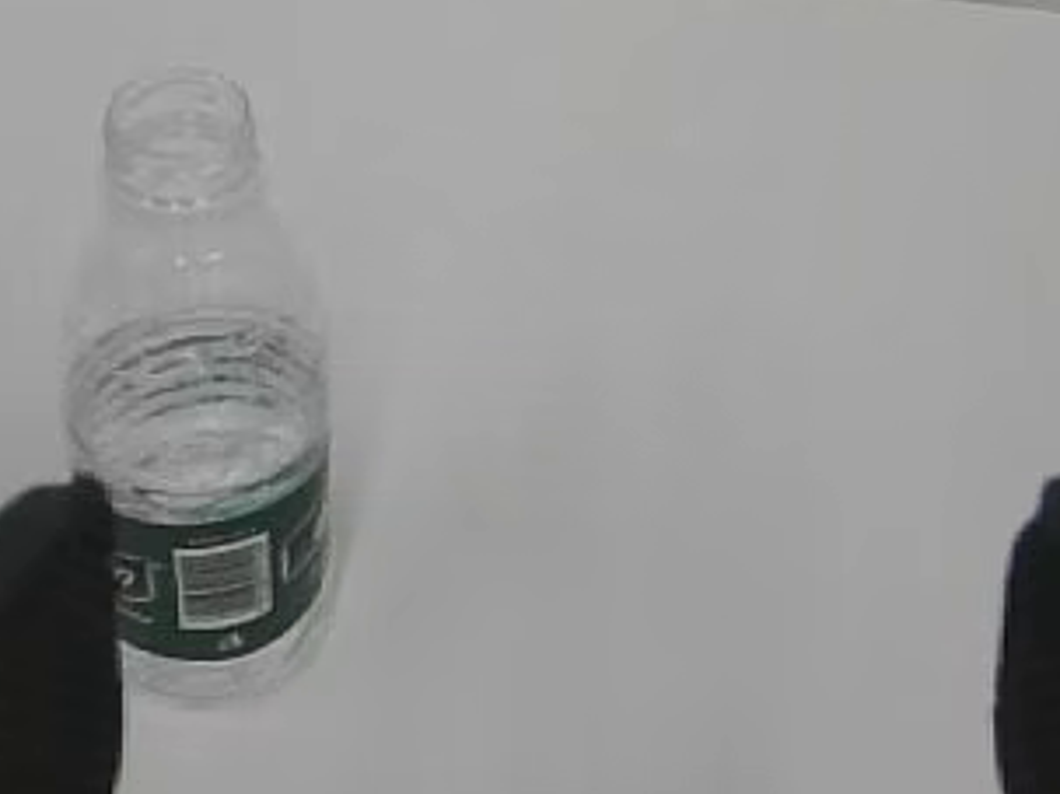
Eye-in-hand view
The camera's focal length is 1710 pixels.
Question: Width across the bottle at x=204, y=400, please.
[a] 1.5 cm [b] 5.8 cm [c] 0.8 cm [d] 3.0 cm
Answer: [b]

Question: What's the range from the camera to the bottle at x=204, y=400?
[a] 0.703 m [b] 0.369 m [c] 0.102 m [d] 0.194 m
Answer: [b]

